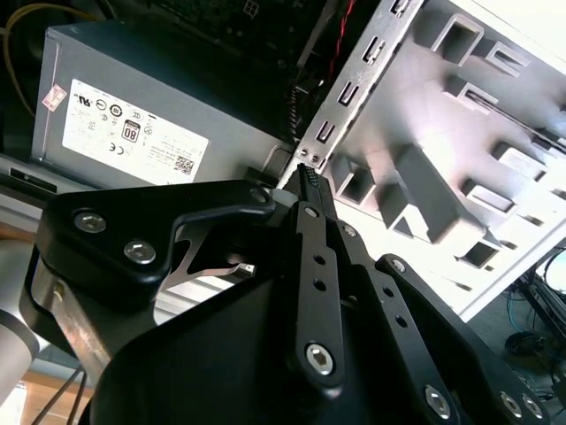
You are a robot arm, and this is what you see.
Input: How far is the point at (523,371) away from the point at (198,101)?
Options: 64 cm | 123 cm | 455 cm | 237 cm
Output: 237 cm
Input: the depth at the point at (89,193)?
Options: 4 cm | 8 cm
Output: 8 cm
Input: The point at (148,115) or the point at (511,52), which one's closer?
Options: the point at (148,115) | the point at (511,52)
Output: the point at (148,115)
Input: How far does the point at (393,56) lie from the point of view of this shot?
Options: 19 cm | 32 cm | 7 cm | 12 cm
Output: 32 cm
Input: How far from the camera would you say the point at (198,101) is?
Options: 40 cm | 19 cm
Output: 19 cm
